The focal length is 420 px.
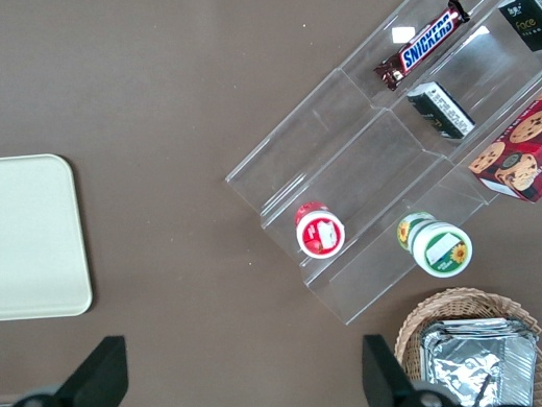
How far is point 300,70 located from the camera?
1.925 feet

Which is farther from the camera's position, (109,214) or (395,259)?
(109,214)

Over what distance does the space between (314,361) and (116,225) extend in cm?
37.9

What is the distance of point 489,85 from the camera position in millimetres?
572

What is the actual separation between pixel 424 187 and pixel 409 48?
0.198 metres

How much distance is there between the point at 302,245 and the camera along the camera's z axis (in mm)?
431

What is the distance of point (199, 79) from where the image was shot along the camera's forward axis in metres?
0.592

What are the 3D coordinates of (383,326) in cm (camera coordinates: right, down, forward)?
(17.9, 19.5, 66.3)

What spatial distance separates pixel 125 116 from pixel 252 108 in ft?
0.614

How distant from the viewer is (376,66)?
561mm

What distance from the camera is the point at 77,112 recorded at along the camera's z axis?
23.89 inches

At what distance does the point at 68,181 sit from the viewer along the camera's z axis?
62.3 centimetres

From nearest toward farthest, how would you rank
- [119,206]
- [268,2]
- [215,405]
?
[268,2]
[119,206]
[215,405]

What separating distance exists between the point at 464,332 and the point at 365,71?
398 millimetres

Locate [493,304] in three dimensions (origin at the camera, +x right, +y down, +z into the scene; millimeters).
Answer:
(330, 149, 617)

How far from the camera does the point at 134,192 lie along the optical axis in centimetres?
62.8

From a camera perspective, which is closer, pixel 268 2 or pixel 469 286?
pixel 268 2

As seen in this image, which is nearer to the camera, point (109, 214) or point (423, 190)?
point (423, 190)

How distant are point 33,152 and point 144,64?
8.41 inches

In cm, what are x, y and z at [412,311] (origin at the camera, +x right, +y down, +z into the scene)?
(21.3, 16.3, 62.8)

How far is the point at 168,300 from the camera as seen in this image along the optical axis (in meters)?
0.659

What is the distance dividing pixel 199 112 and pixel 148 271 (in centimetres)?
26.1

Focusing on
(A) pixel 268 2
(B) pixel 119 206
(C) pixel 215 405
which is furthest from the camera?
(C) pixel 215 405
